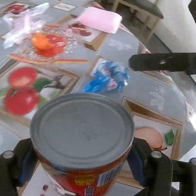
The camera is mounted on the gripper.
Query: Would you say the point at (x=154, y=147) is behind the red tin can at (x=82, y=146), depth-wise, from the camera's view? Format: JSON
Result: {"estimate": true}
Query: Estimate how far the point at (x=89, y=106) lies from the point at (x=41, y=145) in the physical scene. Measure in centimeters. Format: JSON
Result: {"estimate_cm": 4.1}
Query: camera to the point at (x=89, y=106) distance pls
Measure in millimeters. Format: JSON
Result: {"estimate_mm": 99}
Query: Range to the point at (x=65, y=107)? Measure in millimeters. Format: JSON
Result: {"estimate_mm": 98}
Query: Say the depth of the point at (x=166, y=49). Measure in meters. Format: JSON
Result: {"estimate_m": 1.477}
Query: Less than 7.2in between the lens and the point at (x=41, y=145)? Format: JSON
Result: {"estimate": true}
